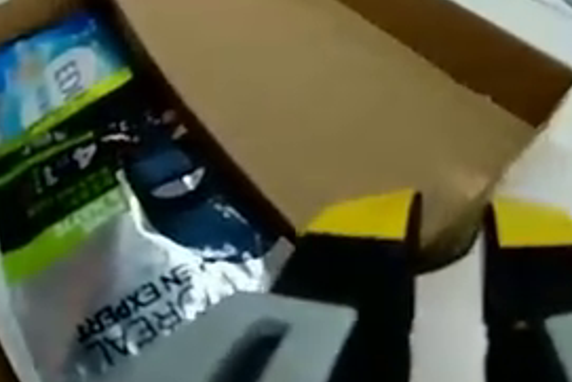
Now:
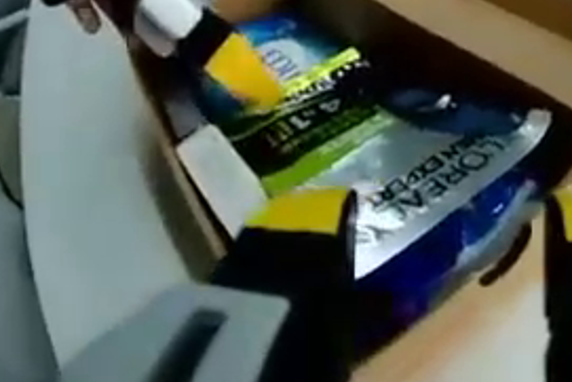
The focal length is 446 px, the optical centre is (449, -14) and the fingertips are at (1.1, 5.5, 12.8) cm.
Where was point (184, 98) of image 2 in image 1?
out of view
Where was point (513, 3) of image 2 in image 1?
out of view
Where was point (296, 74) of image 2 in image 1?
[80, 97]
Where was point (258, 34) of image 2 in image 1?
[59, 41]
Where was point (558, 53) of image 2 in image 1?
[401, 75]
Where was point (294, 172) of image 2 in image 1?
[31, 253]
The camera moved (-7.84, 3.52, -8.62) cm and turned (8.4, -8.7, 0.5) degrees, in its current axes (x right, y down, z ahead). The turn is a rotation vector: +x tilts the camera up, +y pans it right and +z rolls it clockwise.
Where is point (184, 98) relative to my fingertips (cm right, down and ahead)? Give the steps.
In image 1: out of view, so can't triangulate
Depth by eye ≈ 27.2 cm
Right of the camera ≈ -19.0 cm
Down from the camera ≈ 8.0 cm
From the fingertips = (right, down, depth) - fingertips = (-19.0, 8.0, 27.2) - (1.1, 5.5, 12.8) = (-20.1, 2.5, 14.4) cm
Between the fingers? no
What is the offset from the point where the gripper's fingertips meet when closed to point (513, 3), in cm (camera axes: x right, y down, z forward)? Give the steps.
In image 1: out of view, so can't triangulate
Depth by eye ≈ 38.6 cm
Right of the camera = (x - centre x) · depth / focal length = (513 - 449) · 38.6 / 446 = 5.5 cm
Down from the camera = (y - centre y) · depth / focal length = (3 - (-14)) · 38.6 / 446 = 1.5 cm
From the fingertips = (right, down, depth) - fingertips = (5.5, 1.5, 38.6) - (1.1, 5.5, 12.8) = (4.4, -4.0, 25.8) cm
Between the fingers? no
